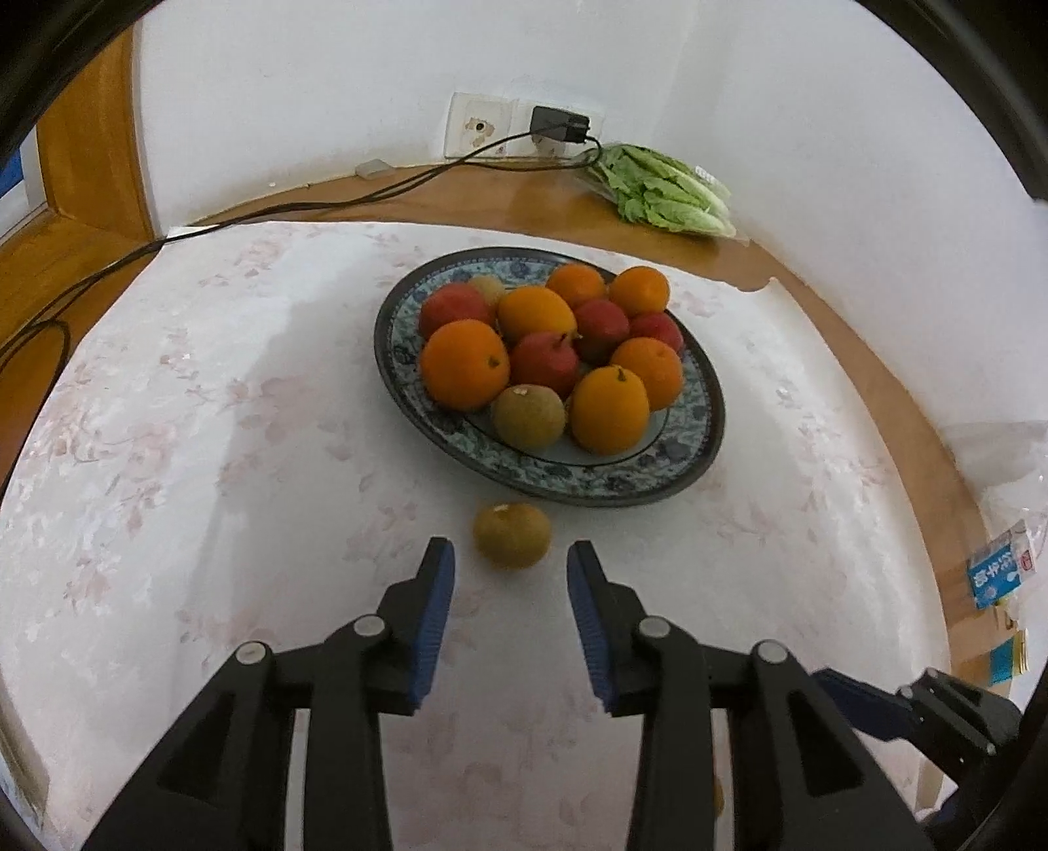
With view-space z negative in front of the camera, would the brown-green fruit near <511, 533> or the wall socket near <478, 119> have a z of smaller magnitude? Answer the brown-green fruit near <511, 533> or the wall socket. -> the brown-green fruit
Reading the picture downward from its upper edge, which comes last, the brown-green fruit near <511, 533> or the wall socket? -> the brown-green fruit
